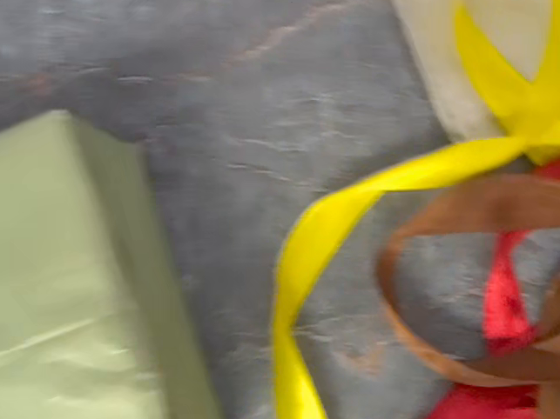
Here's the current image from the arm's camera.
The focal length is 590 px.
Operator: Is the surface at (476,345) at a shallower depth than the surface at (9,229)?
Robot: no
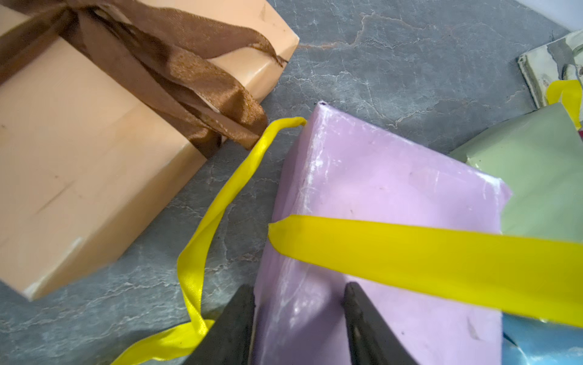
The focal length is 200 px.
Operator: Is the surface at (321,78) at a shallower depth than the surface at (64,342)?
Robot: no
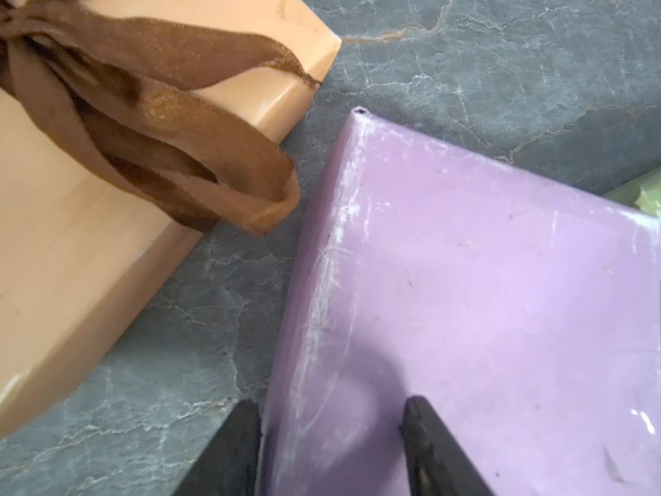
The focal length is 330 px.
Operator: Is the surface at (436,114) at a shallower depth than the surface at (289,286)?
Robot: no
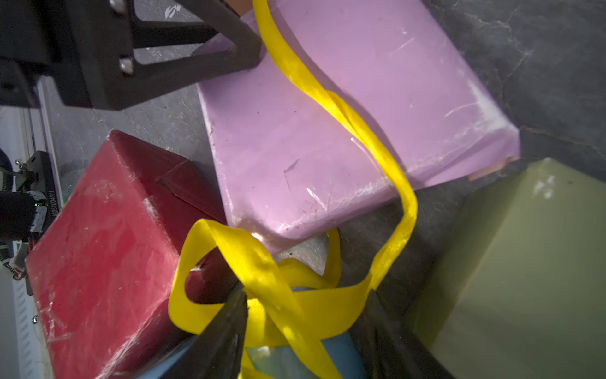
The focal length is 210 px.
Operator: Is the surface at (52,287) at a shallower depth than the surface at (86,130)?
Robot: yes
